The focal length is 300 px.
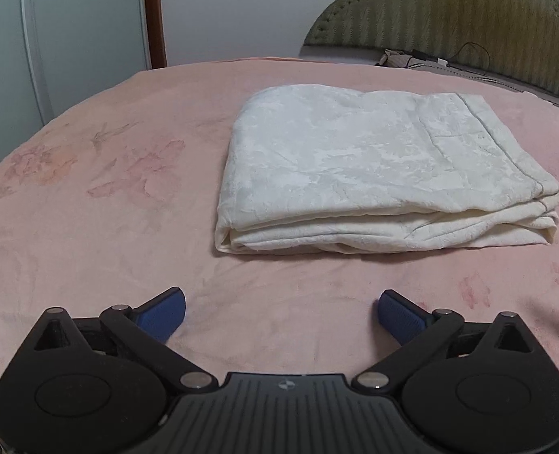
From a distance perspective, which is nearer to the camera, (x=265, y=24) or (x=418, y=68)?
(x=418, y=68)

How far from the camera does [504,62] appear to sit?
1208 mm

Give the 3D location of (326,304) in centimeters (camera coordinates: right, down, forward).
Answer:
(2.3, 3.9, 14.6)

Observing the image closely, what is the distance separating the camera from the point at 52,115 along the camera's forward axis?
0.729 metres

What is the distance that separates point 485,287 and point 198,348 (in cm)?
16.0

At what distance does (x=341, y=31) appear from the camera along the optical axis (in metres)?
1.262

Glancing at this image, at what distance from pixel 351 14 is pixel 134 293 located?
157.5 cm

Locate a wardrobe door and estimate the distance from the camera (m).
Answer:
(67, 32), 0.712 m

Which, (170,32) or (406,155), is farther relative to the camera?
(170,32)

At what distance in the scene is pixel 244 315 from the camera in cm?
14.3

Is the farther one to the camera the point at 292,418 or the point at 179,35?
the point at 179,35

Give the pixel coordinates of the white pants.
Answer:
(386, 173)

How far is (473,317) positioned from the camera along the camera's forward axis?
132mm

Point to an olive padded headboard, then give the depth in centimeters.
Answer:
[471,20], 109.6 centimeters

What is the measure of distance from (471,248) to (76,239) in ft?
0.882

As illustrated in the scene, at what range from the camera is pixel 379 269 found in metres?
0.160

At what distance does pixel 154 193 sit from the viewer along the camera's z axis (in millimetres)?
224

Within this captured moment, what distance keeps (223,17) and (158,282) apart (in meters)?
1.635

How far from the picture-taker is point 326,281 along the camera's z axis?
0.515ft

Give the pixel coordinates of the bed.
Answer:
(87, 214)

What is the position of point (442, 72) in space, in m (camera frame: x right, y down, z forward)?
(0.702, -0.670, 1.051)
